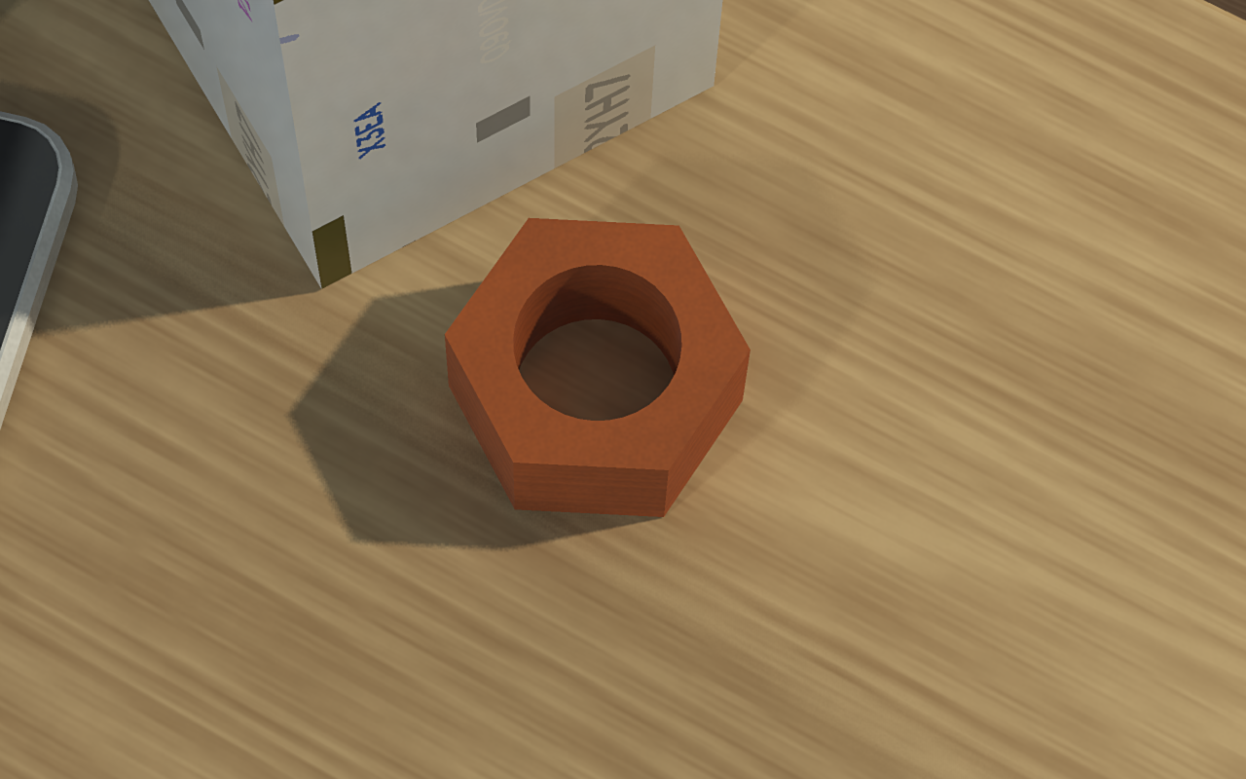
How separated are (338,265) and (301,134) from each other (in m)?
0.047

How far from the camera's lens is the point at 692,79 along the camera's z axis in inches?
19.32

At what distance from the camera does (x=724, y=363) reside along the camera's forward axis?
45.9 centimetres

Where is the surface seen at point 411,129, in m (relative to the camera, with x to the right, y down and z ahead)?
(-0.030, -0.037, 0.452)

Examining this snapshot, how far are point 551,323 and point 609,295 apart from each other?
0.011 m

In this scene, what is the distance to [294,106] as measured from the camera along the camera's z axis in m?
0.427

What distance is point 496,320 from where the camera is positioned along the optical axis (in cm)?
46.0

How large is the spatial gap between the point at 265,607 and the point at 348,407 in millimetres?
33

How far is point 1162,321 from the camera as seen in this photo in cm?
48.5

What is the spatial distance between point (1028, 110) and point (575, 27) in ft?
0.276

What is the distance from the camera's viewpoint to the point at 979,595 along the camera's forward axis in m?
0.468

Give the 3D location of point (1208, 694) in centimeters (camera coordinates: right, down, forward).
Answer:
(8.6, 4.5, 46.3)

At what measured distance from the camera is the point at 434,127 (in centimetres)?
45.6

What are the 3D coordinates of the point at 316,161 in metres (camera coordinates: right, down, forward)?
(-0.043, -0.032, 0.444)

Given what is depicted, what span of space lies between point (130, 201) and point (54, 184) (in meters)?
0.013

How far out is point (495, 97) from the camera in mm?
458

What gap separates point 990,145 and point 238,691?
0.473 feet

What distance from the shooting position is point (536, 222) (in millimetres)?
466
